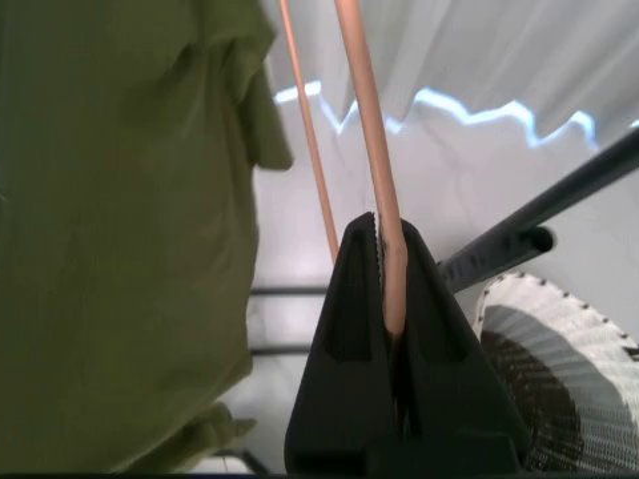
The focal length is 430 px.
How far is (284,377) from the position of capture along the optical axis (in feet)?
3.446

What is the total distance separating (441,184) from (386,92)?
29.1 cm

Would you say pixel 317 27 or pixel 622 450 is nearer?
pixel 622 450

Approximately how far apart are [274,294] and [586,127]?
3.526 feet

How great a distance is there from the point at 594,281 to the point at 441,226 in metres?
0.473

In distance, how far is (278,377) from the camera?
1050mm

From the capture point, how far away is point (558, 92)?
111.4 centimetres

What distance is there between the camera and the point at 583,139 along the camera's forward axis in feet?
4.201

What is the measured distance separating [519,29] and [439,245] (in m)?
0.537

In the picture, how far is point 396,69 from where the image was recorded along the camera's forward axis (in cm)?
106.3

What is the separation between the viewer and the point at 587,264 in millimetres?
1173

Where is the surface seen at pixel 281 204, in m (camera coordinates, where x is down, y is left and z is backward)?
(-0.097, 0.103, -1.166)

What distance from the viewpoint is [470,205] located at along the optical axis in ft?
3.805

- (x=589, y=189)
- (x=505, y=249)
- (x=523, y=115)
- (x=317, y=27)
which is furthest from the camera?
(x=523, y=115)

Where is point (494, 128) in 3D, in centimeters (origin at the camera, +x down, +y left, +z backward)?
(-32.6, -51.1, -122.6)

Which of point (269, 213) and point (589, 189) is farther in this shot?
point (269, 213)

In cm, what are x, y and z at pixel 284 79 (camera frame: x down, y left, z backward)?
(-43.7, 9.6, -116.6)

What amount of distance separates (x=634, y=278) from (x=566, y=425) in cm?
53.5

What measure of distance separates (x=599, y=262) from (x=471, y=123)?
1.783ft

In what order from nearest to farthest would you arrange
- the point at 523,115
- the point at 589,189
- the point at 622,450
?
the point at 589,189 → the point at 622,450 → the point at 523,115

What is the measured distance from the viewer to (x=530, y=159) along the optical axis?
48.19 inches

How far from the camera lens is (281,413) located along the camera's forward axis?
1.028 metres
